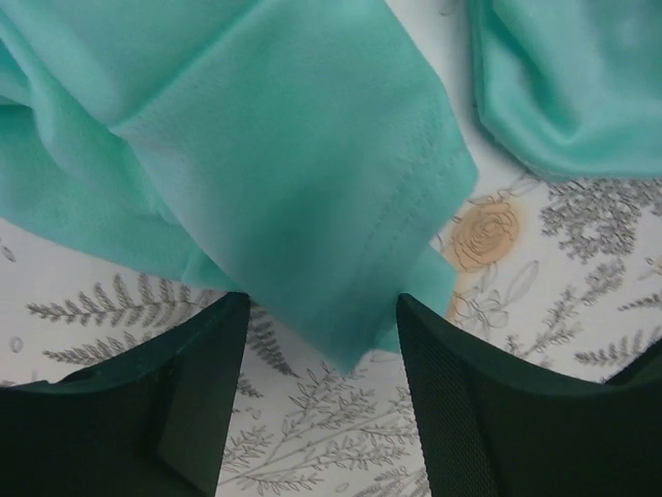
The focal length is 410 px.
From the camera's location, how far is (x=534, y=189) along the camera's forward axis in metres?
0.151

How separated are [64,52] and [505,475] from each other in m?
0.108

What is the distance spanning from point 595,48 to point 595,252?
84 millimetres

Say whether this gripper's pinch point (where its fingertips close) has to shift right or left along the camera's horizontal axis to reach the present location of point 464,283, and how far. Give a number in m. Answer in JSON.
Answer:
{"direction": "right", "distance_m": 0.059}

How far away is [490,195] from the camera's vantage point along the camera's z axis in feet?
0.489

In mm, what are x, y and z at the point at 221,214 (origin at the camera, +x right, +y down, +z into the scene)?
(-24, -9, 98)

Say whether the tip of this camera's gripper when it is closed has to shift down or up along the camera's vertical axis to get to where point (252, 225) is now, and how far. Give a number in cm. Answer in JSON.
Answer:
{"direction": "up", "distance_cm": 2.5}

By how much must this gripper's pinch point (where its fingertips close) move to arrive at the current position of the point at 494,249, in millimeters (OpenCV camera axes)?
(69, -19, 10)

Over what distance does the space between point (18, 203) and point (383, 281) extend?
0.363 ft

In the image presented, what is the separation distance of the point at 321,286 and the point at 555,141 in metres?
0.091

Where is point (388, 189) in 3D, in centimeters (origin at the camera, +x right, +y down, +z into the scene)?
(1.7, -1.6, 10.4)

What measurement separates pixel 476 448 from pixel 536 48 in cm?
10.3

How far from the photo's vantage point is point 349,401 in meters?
0.180

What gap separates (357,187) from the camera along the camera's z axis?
0.103 meters

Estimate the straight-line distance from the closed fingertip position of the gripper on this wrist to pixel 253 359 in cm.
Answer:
3.9

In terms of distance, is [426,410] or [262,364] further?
[262,364]

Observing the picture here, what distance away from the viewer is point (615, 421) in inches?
1.63

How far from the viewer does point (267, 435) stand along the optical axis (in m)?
0.181

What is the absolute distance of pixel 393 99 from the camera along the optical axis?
0.294 feet

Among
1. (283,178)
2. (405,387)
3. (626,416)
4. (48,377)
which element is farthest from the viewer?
(405,387)

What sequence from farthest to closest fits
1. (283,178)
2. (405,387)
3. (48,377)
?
1. (405,387)
2. (48,377)
3. (283,178)

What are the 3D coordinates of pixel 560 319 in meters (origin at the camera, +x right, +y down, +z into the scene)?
(0.106, 0.030, 0.180)

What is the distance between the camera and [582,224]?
0.161 m

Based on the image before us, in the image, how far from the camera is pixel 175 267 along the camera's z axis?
0.138 meters

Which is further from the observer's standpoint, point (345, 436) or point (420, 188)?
point (345, 436)

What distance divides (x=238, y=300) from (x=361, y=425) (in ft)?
0.310

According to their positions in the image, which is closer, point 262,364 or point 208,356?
point 208,356
